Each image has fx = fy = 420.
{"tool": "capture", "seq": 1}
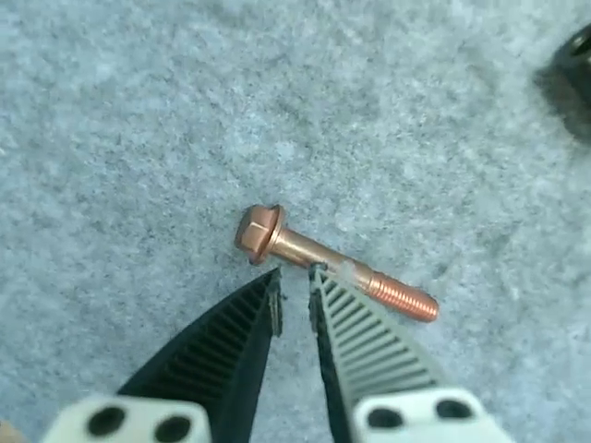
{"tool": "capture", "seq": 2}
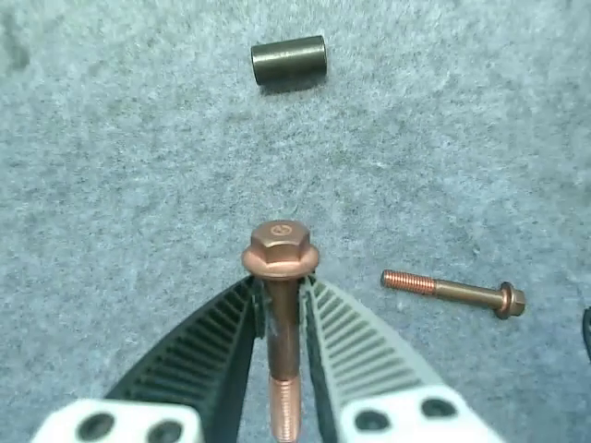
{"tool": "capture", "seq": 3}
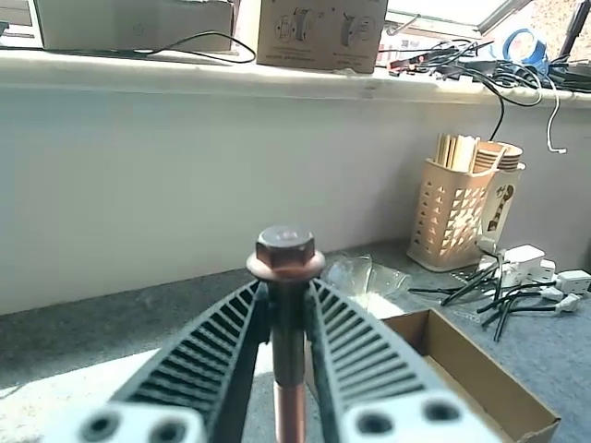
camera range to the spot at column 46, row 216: 44 cm.
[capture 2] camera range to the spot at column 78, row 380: 25 cm.
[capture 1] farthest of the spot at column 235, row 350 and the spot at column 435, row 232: The spot at column 435, row 232.
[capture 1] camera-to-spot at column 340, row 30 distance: 12 cm.
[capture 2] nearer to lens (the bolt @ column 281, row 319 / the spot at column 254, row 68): The bolt @ column 281, row 319.
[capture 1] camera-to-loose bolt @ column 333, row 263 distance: 13 cm.
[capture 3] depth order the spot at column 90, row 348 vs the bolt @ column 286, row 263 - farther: The spot at column 90, row 348.
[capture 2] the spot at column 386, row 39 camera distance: 20 cm.
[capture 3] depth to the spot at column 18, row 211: 42 cm.
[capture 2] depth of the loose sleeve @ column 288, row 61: 19 cm.
